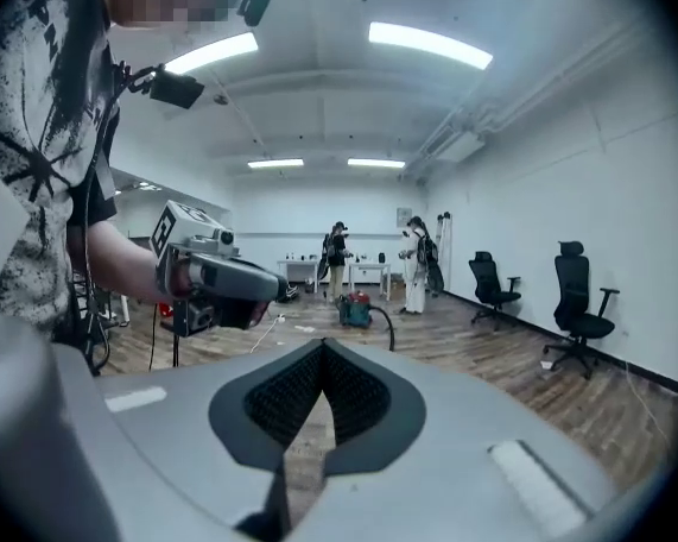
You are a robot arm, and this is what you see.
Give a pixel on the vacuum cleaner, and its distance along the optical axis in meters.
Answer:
column 356, row 308, 2.4 m
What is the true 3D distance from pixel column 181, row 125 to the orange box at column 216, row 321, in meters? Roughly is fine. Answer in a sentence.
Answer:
I don't see an orange box.
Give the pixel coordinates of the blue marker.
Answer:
I don't see any blue marker in this image.
